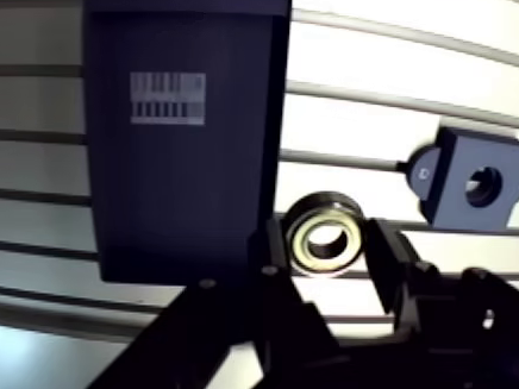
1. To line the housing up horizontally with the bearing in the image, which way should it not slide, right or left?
right
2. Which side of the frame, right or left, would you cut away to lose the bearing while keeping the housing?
left
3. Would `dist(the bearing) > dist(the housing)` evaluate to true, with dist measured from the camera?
no
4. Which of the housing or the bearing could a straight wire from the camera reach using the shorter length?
the bearing
